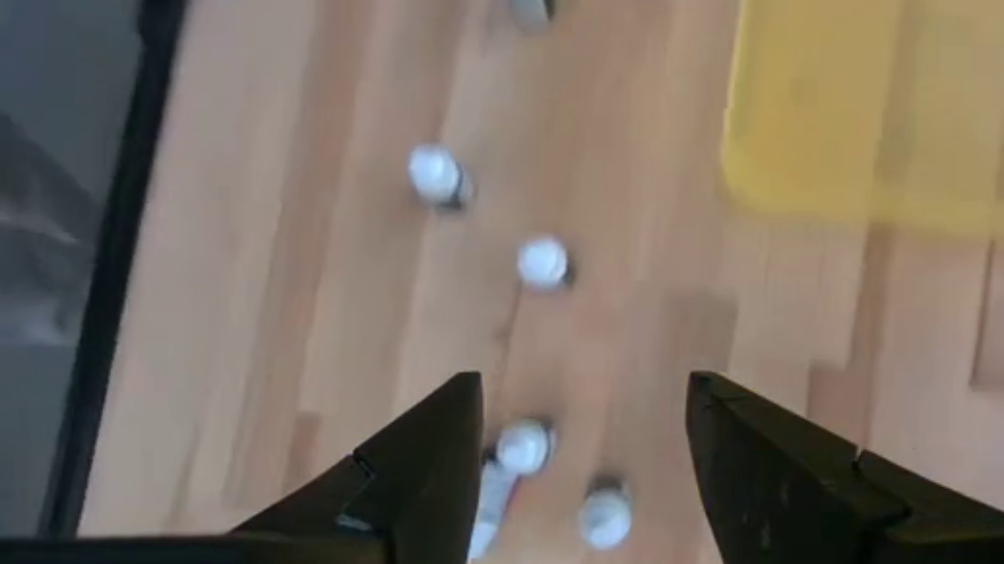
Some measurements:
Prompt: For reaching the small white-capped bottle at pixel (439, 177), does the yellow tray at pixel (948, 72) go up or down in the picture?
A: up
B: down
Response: B

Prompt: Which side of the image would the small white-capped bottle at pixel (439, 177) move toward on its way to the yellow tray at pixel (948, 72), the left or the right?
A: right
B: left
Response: A

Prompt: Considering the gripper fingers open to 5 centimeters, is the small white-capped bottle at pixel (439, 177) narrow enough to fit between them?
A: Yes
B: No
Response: A

